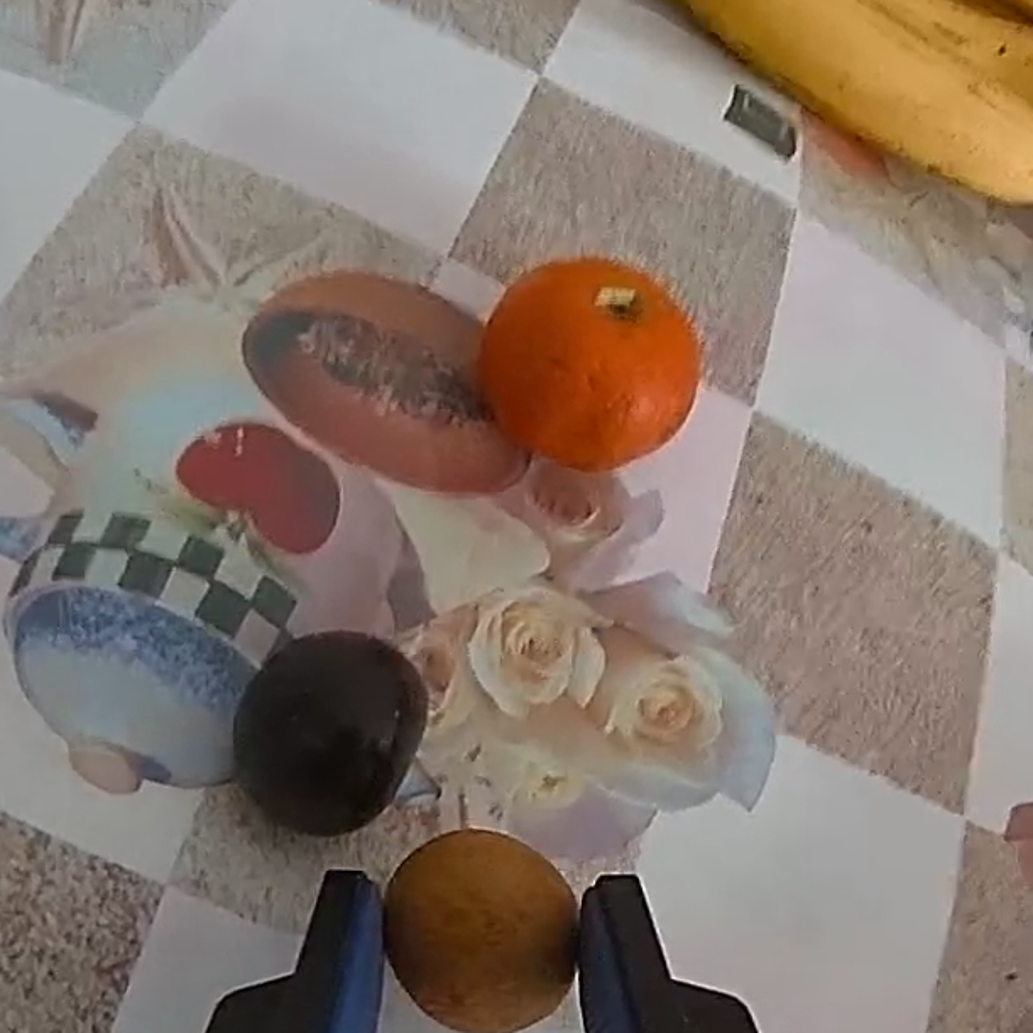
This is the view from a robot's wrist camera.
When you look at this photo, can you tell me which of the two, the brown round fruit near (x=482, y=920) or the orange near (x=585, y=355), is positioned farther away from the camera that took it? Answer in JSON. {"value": "orange"}
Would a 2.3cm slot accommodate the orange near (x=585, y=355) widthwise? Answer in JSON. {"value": false}
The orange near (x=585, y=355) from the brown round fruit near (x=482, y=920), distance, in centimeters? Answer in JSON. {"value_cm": 8.4}
